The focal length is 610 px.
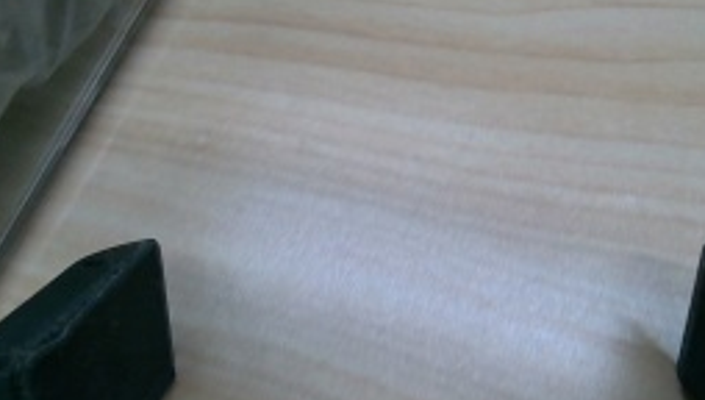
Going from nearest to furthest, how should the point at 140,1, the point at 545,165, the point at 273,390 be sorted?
the point at 273,390 → the point at 545,165 → the point at 140,1

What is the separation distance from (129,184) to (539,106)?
82mm

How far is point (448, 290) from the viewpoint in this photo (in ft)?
0.336

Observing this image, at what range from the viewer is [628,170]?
0.374 feet

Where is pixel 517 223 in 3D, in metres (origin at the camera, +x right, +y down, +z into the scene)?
(0.030, 0.004, 0.109)

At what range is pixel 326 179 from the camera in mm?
115

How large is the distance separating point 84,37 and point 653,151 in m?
0.112

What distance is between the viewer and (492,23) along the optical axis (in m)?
0.135

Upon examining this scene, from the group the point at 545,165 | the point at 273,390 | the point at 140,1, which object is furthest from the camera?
the point at 140,1

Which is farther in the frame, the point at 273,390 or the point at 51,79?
the point at 51,79

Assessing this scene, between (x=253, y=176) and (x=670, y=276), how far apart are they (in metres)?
0.077

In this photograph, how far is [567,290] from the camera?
0.102 metres

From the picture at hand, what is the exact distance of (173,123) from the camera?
0.404ft

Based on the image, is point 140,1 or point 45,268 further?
point 140,1

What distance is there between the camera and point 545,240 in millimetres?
107

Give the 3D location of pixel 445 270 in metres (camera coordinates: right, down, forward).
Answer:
(0.016, 0.012, 0.105)

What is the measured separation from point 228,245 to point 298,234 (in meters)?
0.012

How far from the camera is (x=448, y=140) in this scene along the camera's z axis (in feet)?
0.390

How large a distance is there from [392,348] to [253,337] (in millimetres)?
23

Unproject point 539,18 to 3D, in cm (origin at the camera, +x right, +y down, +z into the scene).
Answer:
(4.2, -4.0, 13.6)

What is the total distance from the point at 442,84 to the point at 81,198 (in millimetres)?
74

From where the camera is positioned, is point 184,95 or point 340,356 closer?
point 340,356

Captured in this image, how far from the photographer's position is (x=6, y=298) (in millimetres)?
104
